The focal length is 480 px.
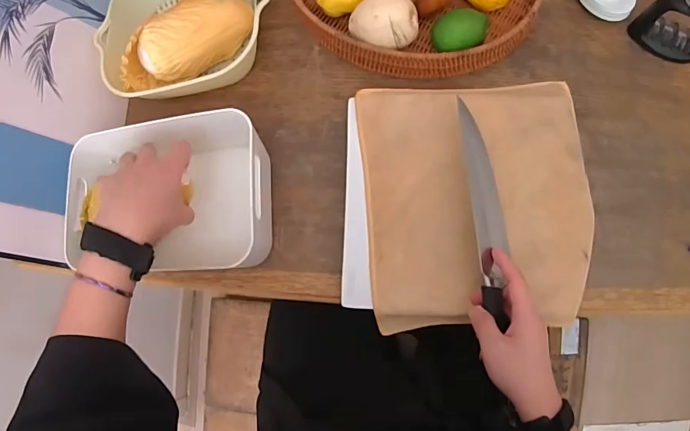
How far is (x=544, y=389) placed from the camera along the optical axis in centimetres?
39.3

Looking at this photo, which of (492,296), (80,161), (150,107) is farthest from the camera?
(150,107)

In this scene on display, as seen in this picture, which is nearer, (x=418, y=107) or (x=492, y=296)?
(x=492, y=296)

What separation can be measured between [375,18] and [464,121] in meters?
0.15

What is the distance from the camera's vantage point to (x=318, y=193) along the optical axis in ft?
1.85

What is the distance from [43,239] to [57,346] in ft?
0.61

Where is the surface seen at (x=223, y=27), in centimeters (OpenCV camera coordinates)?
(-14.9, -24.0, 55.6)

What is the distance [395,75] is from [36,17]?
1.535 ft

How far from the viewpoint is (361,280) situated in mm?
517

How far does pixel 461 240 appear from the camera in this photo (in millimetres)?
516

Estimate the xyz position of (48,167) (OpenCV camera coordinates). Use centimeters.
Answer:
(-34.9, -6.0, 48.3)

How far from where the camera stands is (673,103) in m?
0.52

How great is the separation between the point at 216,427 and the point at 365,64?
3.572ft

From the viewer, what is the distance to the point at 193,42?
546 millimetres

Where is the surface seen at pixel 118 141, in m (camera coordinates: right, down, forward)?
(-0.279, -0.095, 0.539)

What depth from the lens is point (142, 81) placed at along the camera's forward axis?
57.6 cm

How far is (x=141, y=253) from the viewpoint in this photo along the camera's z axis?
0.37 meters

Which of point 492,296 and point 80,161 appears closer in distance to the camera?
point 492,296

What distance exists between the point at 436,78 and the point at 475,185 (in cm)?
16.0

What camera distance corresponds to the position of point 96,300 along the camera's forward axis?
1.161 feet

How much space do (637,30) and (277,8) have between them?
511 mm

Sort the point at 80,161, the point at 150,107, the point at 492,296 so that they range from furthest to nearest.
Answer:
the point at 150,107, the point at 80,161, the point at 492,296
